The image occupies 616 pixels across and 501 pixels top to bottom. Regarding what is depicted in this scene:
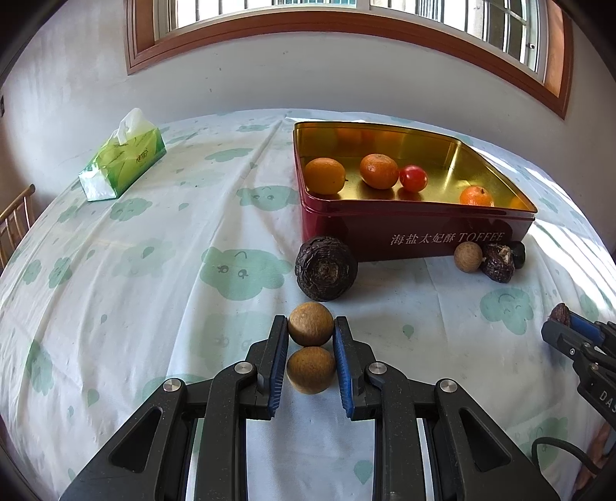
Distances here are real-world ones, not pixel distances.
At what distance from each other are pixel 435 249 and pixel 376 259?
0.049 metres

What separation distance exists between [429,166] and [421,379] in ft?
0.940

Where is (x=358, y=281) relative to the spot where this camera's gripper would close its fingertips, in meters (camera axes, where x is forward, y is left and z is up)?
(0.026, -0.033, 0.021)

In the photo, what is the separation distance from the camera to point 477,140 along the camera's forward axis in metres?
0.426

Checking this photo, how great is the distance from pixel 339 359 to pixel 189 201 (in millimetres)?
213

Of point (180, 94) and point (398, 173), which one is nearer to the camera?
point (398, 173)

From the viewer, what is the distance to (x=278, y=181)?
241 mm

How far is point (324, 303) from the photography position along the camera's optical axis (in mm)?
144

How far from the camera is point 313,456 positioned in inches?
3.37

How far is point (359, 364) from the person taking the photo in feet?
0.269

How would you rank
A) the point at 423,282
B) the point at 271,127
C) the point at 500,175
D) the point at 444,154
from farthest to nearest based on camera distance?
the point at 271,127, the point at 444,154, the point at 500,175, the point at 423,282

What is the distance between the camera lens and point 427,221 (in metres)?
0.144

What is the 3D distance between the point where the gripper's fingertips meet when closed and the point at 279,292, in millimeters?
31

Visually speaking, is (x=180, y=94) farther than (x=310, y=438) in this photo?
Yes

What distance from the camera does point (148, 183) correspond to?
25.4cm

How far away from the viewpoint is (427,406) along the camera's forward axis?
0.207 ft

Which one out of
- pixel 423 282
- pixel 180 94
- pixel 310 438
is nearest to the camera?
pixel 310 438

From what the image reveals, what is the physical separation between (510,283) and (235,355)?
0.224 meters

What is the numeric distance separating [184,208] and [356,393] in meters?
0.224

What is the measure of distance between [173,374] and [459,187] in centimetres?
34.8

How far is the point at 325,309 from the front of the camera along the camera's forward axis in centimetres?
11.8

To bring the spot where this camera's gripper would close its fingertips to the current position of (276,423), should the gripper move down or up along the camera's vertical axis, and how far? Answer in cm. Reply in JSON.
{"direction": "down", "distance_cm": 4.6}

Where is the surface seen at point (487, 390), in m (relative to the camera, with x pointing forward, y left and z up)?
(0.099, -0.110, -0.080)

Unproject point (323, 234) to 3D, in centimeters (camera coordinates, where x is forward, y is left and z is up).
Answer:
(14.7, -0.8, 1.7)

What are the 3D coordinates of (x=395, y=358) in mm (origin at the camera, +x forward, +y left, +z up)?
(120, -48, -55)

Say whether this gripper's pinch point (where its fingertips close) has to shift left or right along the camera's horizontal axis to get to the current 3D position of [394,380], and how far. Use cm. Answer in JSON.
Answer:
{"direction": "right", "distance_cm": 3.0}
